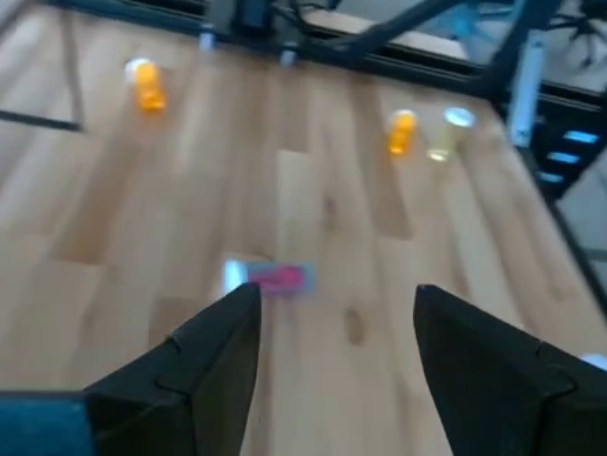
point (353, 274) depth (from camera) - 15.3 inches
dist point (274, 276) to point (7, 415) - 12.3 inches
Euclidean point (584, 251)–point (355, 6) - 16.6 inches
point (584, 251) range from camera - 19.1 inches
